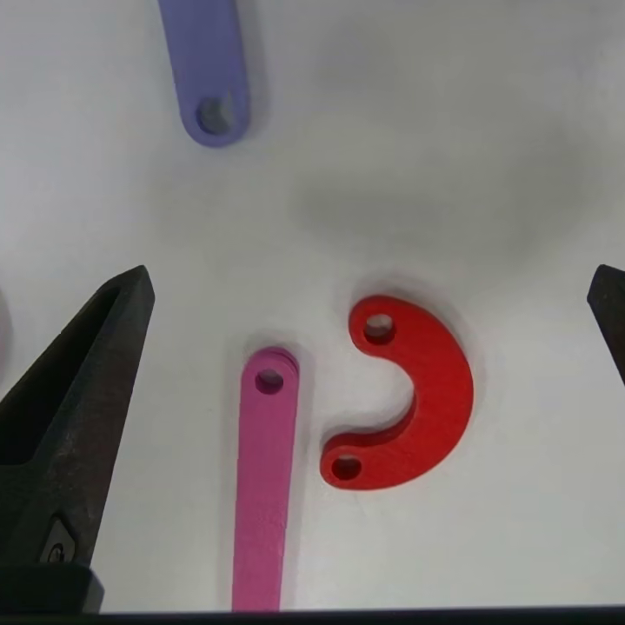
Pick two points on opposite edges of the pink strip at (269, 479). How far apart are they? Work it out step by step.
Real size ≈ 1.8 cm
Opposite edges: (237, 478), (289, 481)
Size in pixels = √((289 - 237)² + (481 - 478)²) = 52 px
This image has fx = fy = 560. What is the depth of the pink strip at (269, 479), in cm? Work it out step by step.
Depth = focal length × real size / size in pixels = 560 × 1.8 / 52 = 19.4 cm
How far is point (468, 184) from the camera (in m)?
0.16
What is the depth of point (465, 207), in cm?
16.2
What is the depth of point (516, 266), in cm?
16.9
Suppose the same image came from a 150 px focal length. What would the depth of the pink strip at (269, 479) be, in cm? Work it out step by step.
Depth = focal length × real size / size in pixels = 150 × 1.8 / 52 = 5.2 cm
